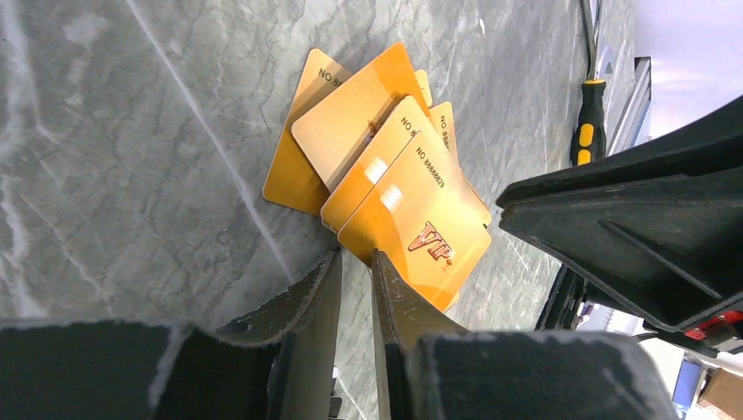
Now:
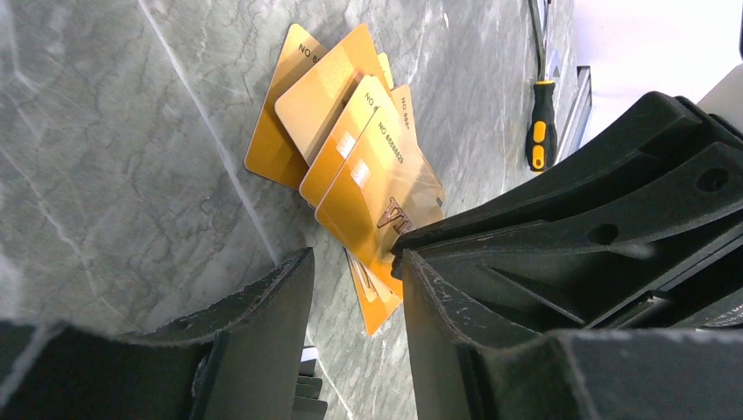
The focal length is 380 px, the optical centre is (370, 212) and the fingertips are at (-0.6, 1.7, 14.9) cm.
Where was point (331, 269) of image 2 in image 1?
[352, 291]
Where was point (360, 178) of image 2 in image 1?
[391, 202]
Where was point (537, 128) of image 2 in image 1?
[584, 131]
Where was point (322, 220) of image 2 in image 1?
[346, 242]
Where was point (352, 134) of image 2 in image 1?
[384, 159]
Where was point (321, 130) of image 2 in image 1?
[349, 157]
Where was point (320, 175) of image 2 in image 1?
[344, 199]
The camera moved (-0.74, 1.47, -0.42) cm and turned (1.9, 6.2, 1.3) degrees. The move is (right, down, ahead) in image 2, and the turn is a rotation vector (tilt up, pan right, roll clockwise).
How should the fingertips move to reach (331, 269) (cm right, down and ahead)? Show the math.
In image 1: (352, 291)
Lens distortion: small
Without the rotation = (352, 291) rotated by (-1.9, -6.2, -1.3) degrees = (312, 306)
Disparity in y = 306 - 269 = 37 px
Pixels from centre = 306 - 212 = 94 px
Depth = (focal length * move down - pixels from centre * move ahead) / disparity = (380 * 1.47 - 94 * (-0.42)) / 37 = (558.6 - (-39.48)) / 37 = 598.08 / 37 = 16.2 cm
Right of the camera = (x - centre x) * depth / focal length = (331 - 370) * 16.2 / 380 = -1.7 cm
Down from the camera = (y - centre y) * depth / focal length = (269 - 212) * 16.2 / 380 = 2.4 cm
From the fingertips = (right, down, depth) - fingertips = (-1.7, 2.4, 16.2) - (-0.6, 1.7, 14.9) = (-1.1, 0.7, 1.3) cm
Between the fingers? maybe
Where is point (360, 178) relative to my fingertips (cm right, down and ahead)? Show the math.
In image 1: (391, 202)
Lens distortion: small
Without the rotation = (391, 202) rotated by (-1.9, -6.2, -1.3) degrees = (350, 215)
Disparity in y = 215 - 178 = 37 px
Pixels from centre = 215 - 212 = 3 px
Depth = (focal length * move down - pixels from centre * move ahead) / disparity = (380 * 1.47 - 3 * (-0.42)) / 37 = (558.6 - (-1.26)) / 37 = 559.86 / 37 = 15.1 cm
Right of the camera = (x - centre x) * depth / focal length = (360 - 370) * 15.1 / 380 = -0.4 cm
Down from the camera = (y - centre y) * depth / focal length = (178 - 212) * 15.1 / 380 = -1.4 cm
From the fingertips = (right, down, depth) - fingertips = (-0.4, -1.4, 15.1) - (-0.6, 1.7, 14.9) = (0.2, -3.1, 0.2) cm
Between the fingers? no
